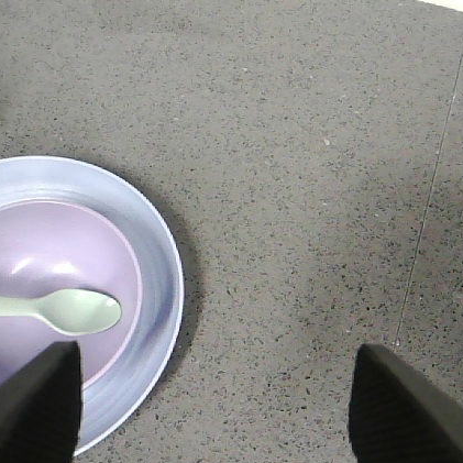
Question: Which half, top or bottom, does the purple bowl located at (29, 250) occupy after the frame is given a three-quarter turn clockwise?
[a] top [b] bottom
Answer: [b]

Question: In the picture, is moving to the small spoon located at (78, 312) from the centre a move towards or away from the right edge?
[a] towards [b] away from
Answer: [b]

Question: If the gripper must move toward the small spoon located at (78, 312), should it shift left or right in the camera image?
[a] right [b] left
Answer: [b]

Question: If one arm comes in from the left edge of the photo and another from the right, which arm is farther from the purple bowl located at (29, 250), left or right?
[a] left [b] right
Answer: [b]

